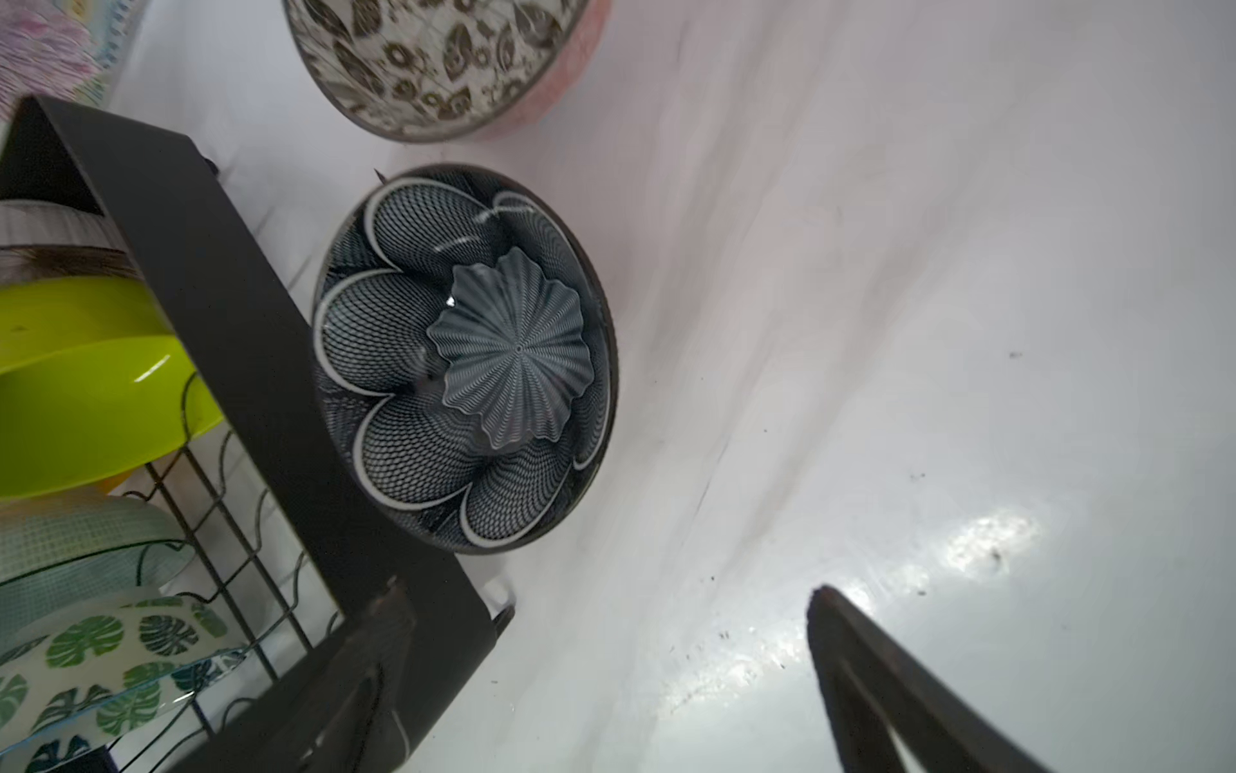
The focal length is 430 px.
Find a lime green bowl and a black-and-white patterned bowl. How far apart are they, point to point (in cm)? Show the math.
Lime green bowl: at (96, 368), depth ≈ 21.0 cm
Black-and-white patterned bowl: at (465, 347), depth ≈ 18.4 cm
Difference in the image plane ≈ 18.8 cm
Depth difference = 21.0 - 18.4 = 2.6 cm
Distance = √(difference in the image plane² + depth difference²) = √(18.8² + 2.6²) = 19.0 cm
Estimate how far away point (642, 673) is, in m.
0.196
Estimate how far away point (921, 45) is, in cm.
13.3
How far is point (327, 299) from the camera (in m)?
0.153
